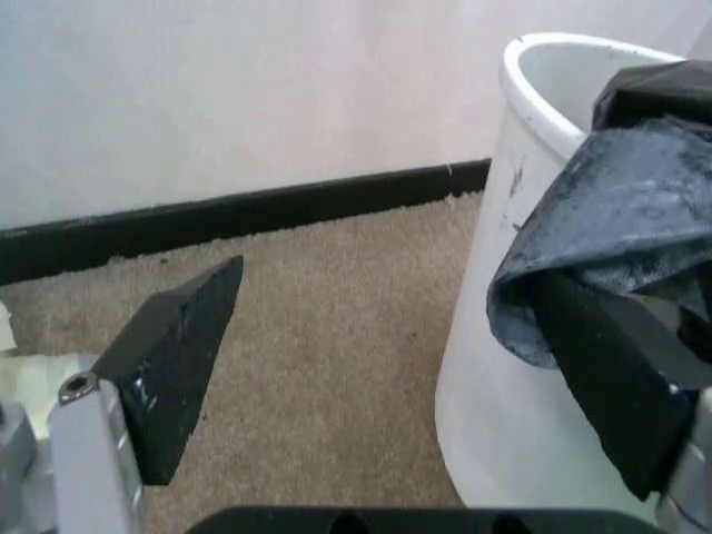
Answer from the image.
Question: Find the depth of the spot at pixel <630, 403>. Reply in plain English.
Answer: It's 8.2 centimeters away.

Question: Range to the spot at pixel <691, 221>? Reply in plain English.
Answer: Depth: 9.9 centimeters.

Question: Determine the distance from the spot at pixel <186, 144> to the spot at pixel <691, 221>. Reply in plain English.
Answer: Roughly 46.2 centimeters.

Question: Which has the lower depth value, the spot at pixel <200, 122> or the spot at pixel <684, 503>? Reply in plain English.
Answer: Should be the spot at pixel <684, 503>.

